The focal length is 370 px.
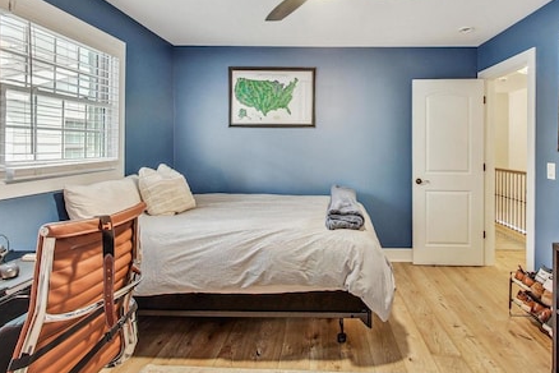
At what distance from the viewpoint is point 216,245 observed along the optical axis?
2451mm

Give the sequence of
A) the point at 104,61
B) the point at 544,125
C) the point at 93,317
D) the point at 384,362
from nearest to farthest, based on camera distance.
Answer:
the point at 93,317, the point at 384,362, the point at 544,125, the point at 104,61

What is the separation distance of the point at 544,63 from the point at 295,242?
96.5 inches

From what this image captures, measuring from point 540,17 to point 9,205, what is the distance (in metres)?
3.98

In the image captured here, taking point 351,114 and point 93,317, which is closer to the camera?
point 93,317

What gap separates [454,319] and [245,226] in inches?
69.0

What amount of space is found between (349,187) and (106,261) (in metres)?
3.22

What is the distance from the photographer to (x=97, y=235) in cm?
136

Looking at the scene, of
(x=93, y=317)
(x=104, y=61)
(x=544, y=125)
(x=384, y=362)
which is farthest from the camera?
(x=104, y=61)

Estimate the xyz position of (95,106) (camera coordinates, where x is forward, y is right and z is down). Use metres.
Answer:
(3.12, -1.46, -0.65)

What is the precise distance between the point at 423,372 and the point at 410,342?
13.4 inches

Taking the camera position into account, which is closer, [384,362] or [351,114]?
[384,362]

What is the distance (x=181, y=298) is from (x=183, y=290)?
140 mm

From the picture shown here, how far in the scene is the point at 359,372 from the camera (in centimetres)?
215

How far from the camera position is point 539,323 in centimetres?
254

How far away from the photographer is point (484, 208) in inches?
152

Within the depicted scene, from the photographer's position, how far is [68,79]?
2798 mm

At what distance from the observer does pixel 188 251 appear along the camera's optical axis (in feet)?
8.09

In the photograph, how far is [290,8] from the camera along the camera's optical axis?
2.39m

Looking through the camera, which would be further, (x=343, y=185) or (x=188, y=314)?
(x=343, y=185)

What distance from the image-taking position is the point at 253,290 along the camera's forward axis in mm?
2440

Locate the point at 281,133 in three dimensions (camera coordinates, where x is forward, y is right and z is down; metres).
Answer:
(4.35, 0.05, -0.63)

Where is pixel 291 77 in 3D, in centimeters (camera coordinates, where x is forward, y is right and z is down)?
(424, 16, -128)
